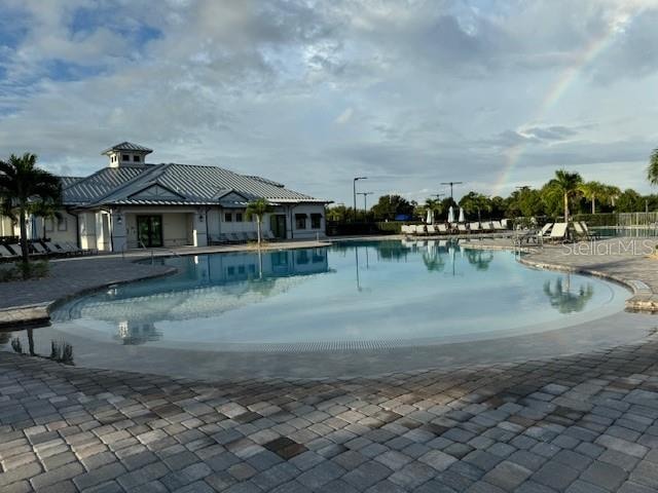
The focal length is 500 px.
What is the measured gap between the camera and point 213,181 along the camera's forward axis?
116ft

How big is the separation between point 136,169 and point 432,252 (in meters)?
22.6

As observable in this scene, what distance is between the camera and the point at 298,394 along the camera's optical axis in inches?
167

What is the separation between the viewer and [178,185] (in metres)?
32.6

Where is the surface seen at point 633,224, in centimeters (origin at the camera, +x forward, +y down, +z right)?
(3781, -167, 2303)

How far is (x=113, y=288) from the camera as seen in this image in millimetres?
12750

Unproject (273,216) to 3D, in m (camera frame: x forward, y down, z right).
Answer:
(34.72, -2.10, -3.82)

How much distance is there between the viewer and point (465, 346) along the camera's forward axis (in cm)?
617

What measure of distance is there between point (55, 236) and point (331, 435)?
29.5 meters

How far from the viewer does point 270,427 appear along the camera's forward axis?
3520mm

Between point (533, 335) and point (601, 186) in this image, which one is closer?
point (533, 335)

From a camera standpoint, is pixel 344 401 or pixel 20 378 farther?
pixel 20 378

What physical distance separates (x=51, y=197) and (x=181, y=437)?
15371 mm

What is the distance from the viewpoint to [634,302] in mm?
8078

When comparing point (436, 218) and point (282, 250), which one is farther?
point (436, 218)

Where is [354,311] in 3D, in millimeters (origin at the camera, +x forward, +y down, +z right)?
(9148, 1193, 460)

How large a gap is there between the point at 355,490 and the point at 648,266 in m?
13.1

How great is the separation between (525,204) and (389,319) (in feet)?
184

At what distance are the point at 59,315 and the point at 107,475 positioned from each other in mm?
7224

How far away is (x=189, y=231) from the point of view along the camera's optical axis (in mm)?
31297

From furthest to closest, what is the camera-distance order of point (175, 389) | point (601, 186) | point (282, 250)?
1. point (601, 186)
2. point (282, 250)
3. point (175, 389)

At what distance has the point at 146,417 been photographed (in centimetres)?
378

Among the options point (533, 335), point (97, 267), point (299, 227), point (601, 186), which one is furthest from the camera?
point (601, 186)
